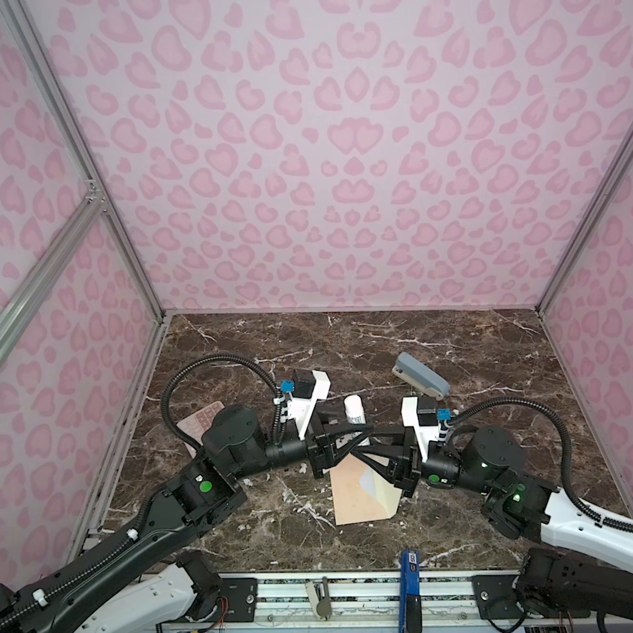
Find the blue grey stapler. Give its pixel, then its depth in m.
(407, 367), 1.032 m
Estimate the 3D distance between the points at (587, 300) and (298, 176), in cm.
82.0
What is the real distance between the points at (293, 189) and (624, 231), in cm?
78.8
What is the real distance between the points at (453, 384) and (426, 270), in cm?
34.1
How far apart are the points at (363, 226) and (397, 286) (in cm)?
23.2
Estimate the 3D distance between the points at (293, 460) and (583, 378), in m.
0.925
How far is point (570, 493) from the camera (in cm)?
51.0
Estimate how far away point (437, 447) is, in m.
0.593
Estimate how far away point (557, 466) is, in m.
0.916
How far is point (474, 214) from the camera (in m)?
1.032
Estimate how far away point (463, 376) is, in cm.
107.9
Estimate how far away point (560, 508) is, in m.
0.527
